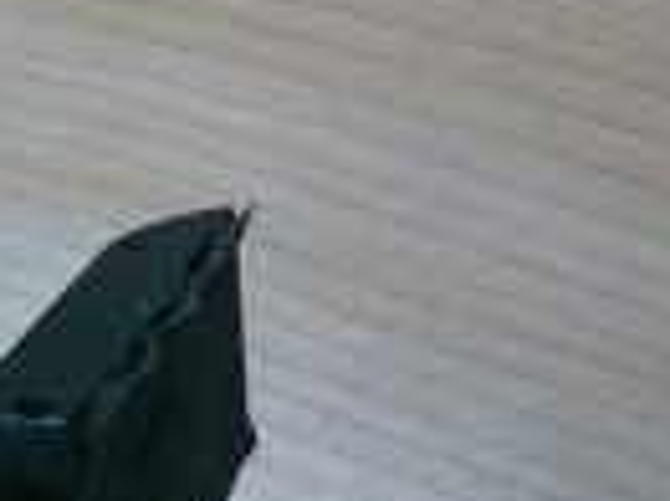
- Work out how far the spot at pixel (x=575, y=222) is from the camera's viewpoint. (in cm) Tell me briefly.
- Looks like 16.3 centimetres.
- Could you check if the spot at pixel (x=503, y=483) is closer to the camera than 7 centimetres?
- no
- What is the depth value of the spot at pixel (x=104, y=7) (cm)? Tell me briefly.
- 20.0 centimetres or so.
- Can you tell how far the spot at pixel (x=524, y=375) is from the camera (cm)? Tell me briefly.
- Close to 15.2 centimetres.
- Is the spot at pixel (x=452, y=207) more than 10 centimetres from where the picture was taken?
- yes
